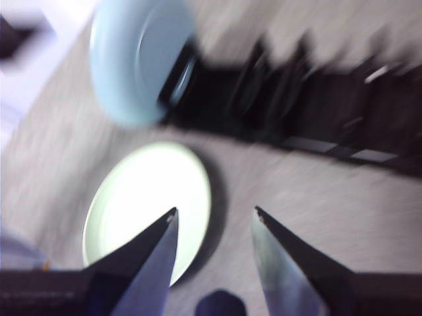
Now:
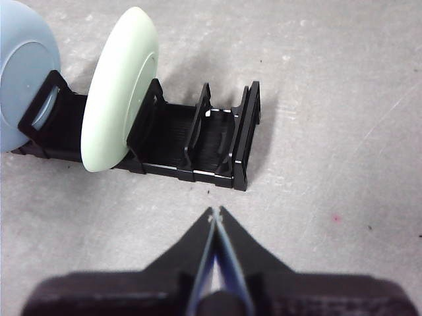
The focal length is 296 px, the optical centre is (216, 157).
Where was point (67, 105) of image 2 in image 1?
[205, 74]
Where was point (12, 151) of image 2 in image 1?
[155, 125]
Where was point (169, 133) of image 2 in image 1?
[321, 100]
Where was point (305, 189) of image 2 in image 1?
out of view
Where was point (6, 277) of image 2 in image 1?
hidden
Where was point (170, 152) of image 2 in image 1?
[323, 125]
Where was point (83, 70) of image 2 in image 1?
[219, 34]
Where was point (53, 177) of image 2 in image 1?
[191, 152]
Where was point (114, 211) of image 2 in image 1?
[253, 194]
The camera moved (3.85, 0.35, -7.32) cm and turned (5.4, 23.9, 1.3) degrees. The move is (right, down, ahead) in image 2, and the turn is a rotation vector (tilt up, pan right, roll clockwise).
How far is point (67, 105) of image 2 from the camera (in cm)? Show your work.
Same point in image 1: (205, 74)
Lens distortion: small
Corrected for the turn = (205, 74) rotated by (-5.4, -23.9, -1.3) degrees = (71, 98)
Disparity in y = 98 - 105 = -7 px, too small to triangulate
Estimated depth ≈ 48.1 cm
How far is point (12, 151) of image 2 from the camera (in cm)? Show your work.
Same point in image 1: (155, 125)
Lens distortion: small
Corrected for the turn = (155, 125) rotated by (-5.4, -23.9, -1.3) degrees = (5, 153)
Disparity in x = 5 - 12 = -7 px, too small to triangulate
Estimated depth ≈ 47.1 cm
